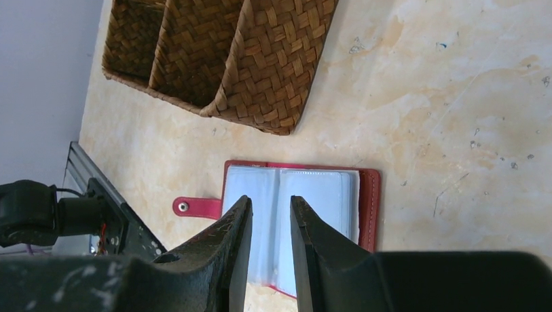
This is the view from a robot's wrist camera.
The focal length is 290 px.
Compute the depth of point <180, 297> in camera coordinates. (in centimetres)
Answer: It's about 4.8 cm away.
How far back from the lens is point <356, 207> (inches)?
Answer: That's 7.4 in.
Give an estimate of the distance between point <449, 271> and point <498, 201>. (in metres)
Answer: ~0.148 m
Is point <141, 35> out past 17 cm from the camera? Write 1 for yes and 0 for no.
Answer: 1
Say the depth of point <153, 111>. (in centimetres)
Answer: That's 42.5 cm.
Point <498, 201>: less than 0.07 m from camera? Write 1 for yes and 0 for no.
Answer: 0
